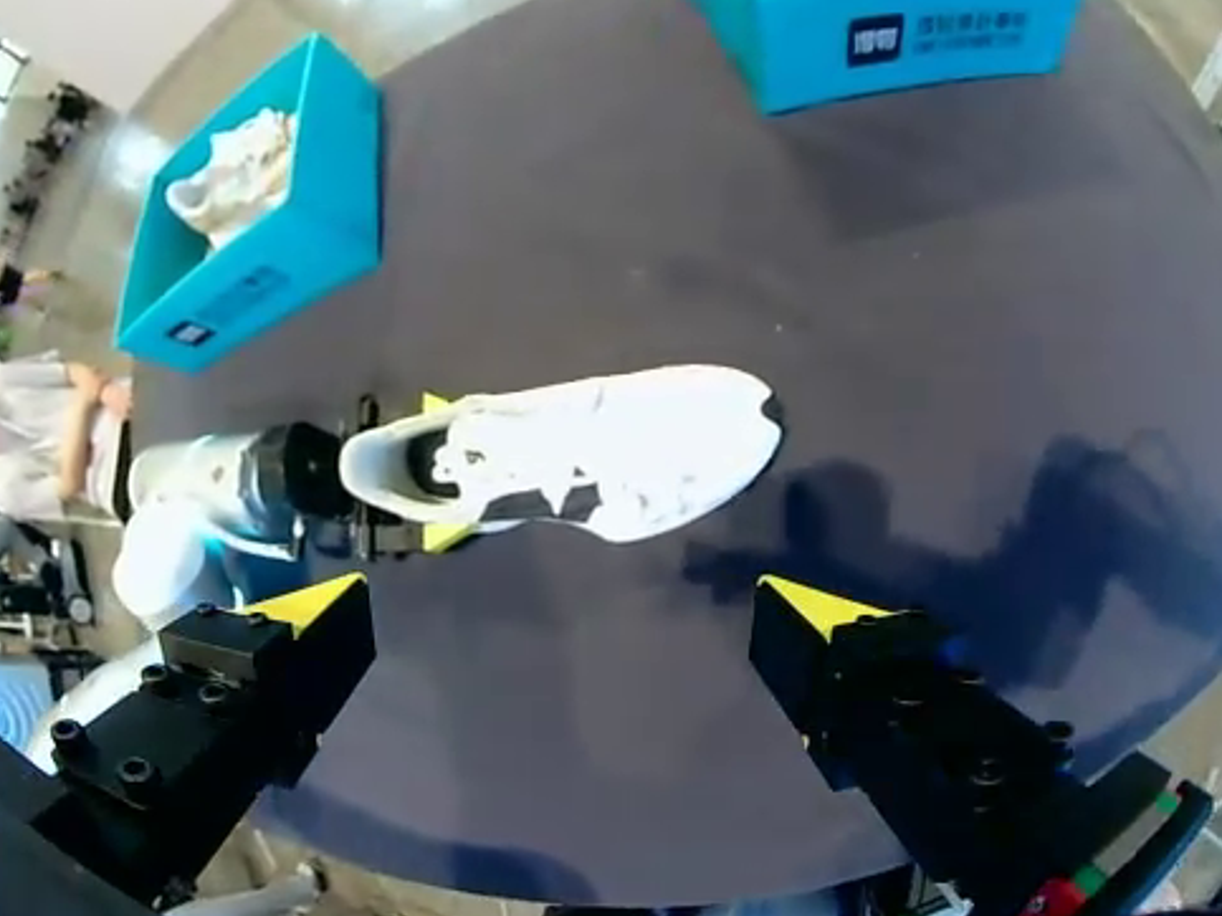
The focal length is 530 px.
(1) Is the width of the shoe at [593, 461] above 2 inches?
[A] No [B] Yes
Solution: B
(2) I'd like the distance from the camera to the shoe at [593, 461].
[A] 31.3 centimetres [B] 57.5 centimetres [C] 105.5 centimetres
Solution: A
